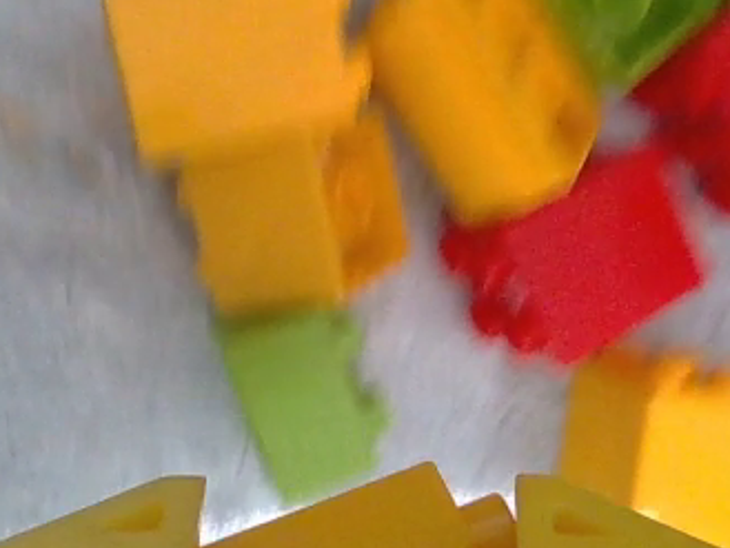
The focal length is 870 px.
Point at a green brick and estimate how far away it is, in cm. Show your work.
Location: (318, 424)
Endpoints: (247, 417), (358, 379)
Apparent size = √((358 - 247)² + (417 - 379)²) = 117 px
Actual size ≈ 2.1 cm
Distance from the camera = focal length × actual size / apparent size = 870 × 2.1 / 117 = 15.6 cm
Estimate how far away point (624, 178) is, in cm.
16.8
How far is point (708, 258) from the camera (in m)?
0.210
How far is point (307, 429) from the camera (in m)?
0.156
